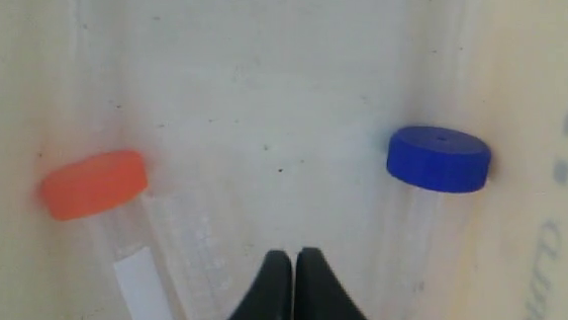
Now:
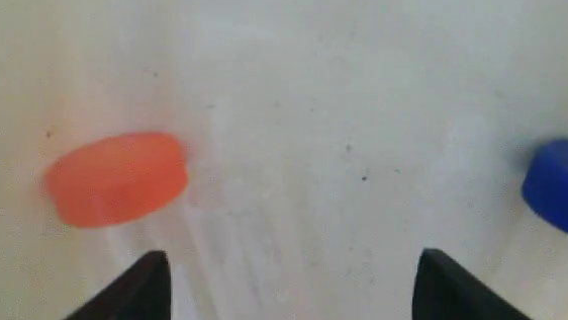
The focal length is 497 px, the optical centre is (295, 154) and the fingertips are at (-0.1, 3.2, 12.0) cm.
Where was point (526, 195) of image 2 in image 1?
[388, 167]
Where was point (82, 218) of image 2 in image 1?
[68, 213]
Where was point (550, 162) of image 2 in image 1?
[401, 141]
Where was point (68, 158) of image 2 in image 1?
[56, 171]
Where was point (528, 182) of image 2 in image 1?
[389, 158]
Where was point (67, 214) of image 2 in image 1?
[56, 211]
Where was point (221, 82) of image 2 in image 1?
[170, 107]
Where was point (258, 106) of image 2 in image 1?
[198, 123]
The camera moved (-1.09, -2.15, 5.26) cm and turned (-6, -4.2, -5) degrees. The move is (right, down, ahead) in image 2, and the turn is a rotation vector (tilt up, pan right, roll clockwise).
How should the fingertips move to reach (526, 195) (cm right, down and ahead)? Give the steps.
In image 1: (388, 167)
Lens distortion: small
With the camera's turn undone = (388, 167) rotated by (6, 4.2, 5) degrees = (427, 125)
Parallax in x = 427 - 526 = -99 px
Pixels from centre = 427 - 295 = 132 px
Depth = (focal length · move right - pixels from centre · move ahead) / parallax = (497 · (-1.09) - 132 · 5.26) / (-99) = (-541.73 - 694.32) / (-99) = -1236.05 / (-99) = 12.5 cm
Right of the camera = (x - centre x) · depth / focal length = (526 - 295) · 12.5 / 497 = 5.8 cm
Down from the camera = (y - centre y) · depth / focal length = (195 - 154) · 12.5 / 497 = 1.0 cm
From the fingertips = (right, down, depth) - fingertips = (5.8, 1.0, 12.5) - (-0.1, 3.2, 12.0) = (5.9, -2.2, 0.5) cm
If I closed now, would that point be between the fingertips? no
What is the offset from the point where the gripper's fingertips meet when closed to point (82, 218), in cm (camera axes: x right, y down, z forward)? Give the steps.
In image 1: (68, 213)
Lens distortion: small
With the camera's turn undone = (68, 213) rotated by (6, 4.2, 5) degrees = (110, 142)
Parallax in y = 142 - 218 = -76 px
Pixels from centre = 142 - 154 = -12 px
Depth = (focal length · move down - pixels from centre · move ahead) / parallax = (497 · (-2.15) - (-12) · 5.26) / (-76) = (-1068.55 - (-63.12)) / (-76) = -1005.43 / (-76) = 13.2 cm
Right of the camera = (x - centre x) · depth / focal length = (82 - 295) · 13.2 / 497 = -5.7 cm
Down from the camera = (y - centre y) · depth / focal length = (218 - 154) · 13.2 / 497 = 1.7 cm
From the fingertips = (right, down, depth) - fingertips = (-5.7, 1.7, 13.2) - (-0.1, 3.2, 12.0) = (-5.6, -1.5, 1.2) cm
If I closed now, would that point be between the fingertips? no
